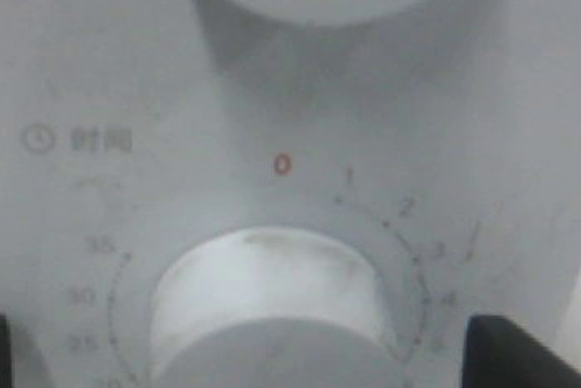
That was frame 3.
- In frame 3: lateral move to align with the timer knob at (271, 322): 0.4 centimetres right
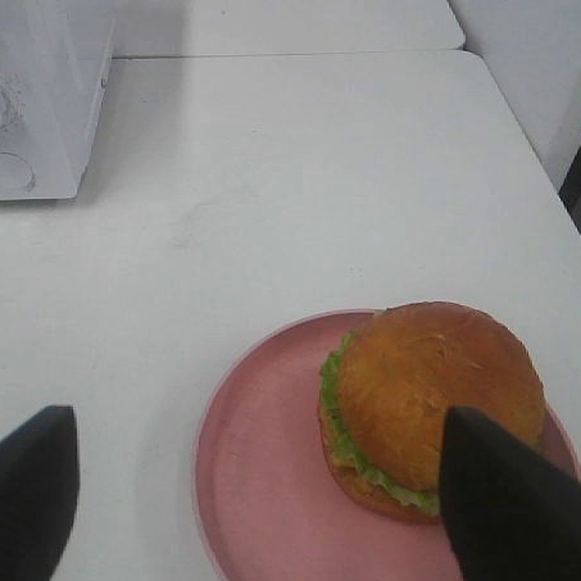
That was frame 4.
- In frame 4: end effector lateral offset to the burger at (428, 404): 7.9 centimetres right
